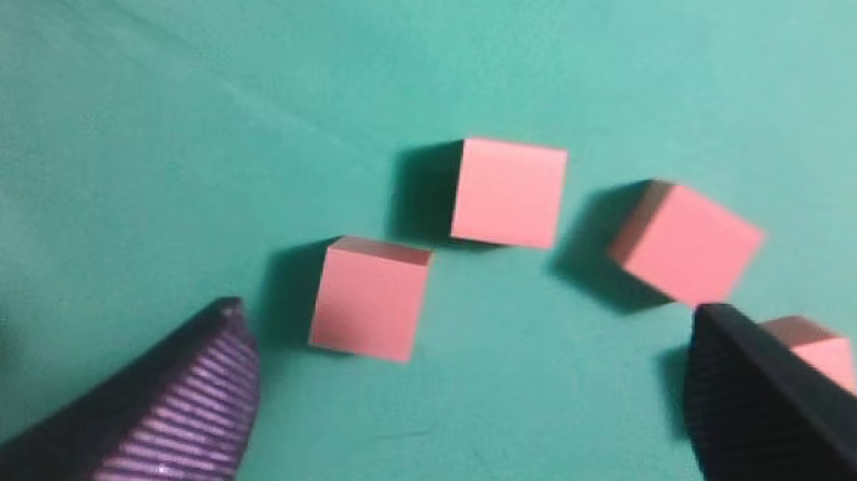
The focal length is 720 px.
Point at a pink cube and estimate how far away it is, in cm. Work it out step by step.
Location: (369, 306)
Edges: (319, 288), (421, 308)
Size in pixels = √((421 − 319)² + (308 − 288)²) = 104 px
Physical size ≈ 3.3 cm
Distance from the camera = focal length × physical size / size in pixels = 720 × 3.3 / 104 = 22.8 cm
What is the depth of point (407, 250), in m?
0.248
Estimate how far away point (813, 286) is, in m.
0.256
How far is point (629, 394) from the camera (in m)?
0.255
